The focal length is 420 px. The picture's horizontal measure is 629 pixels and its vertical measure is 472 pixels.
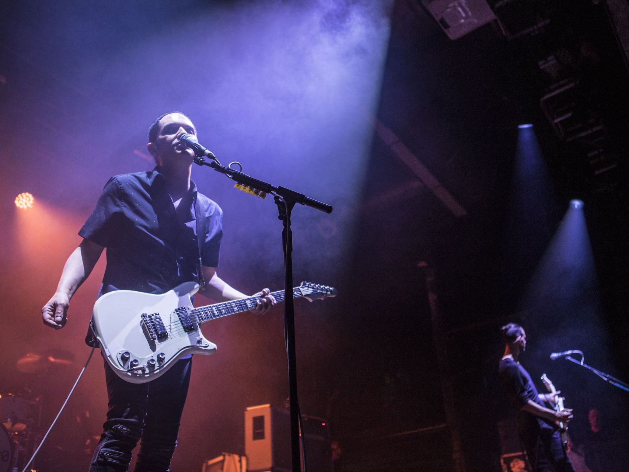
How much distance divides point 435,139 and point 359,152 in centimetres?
110

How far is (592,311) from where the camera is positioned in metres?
6.85

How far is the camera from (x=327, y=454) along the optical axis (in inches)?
205

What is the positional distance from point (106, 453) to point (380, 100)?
4665 mm

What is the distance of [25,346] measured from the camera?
6236 mm

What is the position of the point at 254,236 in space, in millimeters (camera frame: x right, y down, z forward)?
(-935, 2, 6621)

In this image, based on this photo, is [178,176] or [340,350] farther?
[340,350]

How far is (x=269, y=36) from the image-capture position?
462cm

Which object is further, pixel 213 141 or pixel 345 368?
pixel 345 368

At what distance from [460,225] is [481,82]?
10.9ft

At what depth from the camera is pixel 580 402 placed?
6305 millimetres

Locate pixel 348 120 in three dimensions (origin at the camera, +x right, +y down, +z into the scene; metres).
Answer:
(0.45, -1.53, 5.53)

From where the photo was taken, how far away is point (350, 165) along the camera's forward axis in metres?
6.29

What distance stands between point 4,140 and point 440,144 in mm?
5851

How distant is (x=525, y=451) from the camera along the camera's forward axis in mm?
4010

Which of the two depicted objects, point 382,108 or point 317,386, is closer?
point 382,108

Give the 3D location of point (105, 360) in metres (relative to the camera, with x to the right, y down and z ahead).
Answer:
(-0.91, 0.54, 1.85)

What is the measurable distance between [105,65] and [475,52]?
4.25 metres

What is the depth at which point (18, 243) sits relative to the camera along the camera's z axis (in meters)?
6.34

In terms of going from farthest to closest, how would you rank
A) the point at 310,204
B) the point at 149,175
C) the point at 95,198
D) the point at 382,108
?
1. the point at 95,198
2. the point at 382,108
3. the point at 149,175
4. the point at 310,204

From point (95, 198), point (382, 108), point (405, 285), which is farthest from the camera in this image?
point (405, 285)

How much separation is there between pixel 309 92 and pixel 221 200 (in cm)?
217

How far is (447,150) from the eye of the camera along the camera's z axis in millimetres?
5761
